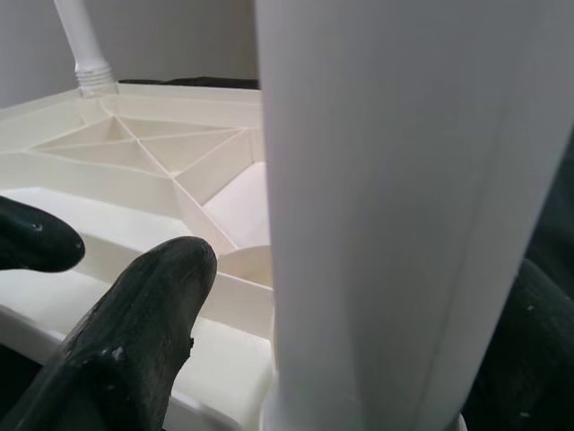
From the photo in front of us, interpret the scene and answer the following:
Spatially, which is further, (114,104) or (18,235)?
(114,104)

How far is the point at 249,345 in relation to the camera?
15.1cm

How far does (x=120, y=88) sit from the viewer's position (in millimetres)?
416

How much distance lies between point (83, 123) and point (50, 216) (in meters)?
0.346

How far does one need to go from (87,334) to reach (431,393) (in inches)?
2.25

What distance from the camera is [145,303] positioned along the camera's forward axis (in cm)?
6.5

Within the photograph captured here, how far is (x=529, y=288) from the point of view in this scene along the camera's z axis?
63 mm

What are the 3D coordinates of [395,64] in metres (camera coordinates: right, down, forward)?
(0.012, -0.016, 0.039)

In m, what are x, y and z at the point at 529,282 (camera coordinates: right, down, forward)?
(0.043, 0.012, 0.064)

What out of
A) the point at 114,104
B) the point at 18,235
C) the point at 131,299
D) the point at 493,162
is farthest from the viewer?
the point at 114,104

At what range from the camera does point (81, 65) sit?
1.317 feet

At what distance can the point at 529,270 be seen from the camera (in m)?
0.065

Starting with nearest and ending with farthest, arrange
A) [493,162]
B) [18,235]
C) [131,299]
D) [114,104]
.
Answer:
1. [493,162]
2. [131,299]
3. [18,235]
4. [114,104]

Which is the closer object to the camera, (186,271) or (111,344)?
(111,344)

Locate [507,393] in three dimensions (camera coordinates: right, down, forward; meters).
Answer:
(0.038, 0.031, 0.062)

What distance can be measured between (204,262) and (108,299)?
0.028 m

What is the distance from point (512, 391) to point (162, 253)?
7.0 centimetres

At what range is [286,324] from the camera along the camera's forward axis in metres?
0.061

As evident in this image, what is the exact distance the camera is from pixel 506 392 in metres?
0.062

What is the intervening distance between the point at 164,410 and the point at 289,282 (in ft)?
0.119

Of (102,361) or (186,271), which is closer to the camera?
(102,361)

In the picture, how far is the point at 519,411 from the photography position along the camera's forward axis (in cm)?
6.0
